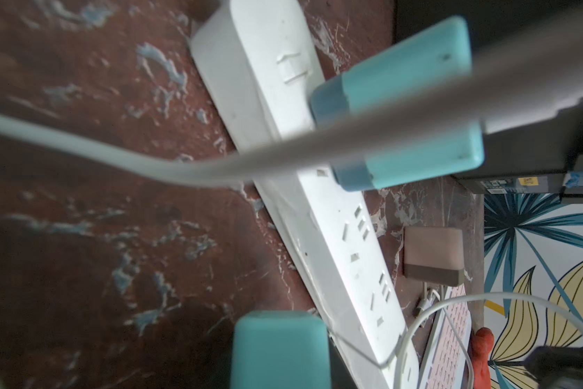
Q1. Looking from the camera, where would a wedge on the teal charger at pixel (430, 58) stop it from drifting sideways into the white power strip at pixel (251, 47), right or left? Return JSON.
A1. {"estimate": "left"}

Q2. Would pushing the teal charger at pixel (430, 58) away from the white power strip at pixel (251, 47) send it rightward in this image? Return JSON.
A2. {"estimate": "yes"}

